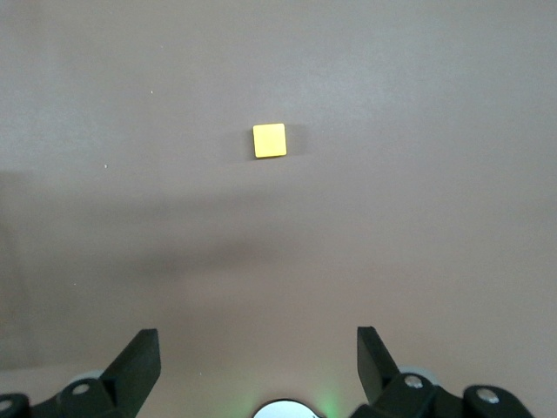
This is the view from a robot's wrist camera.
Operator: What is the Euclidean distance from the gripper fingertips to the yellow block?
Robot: 0.419 m
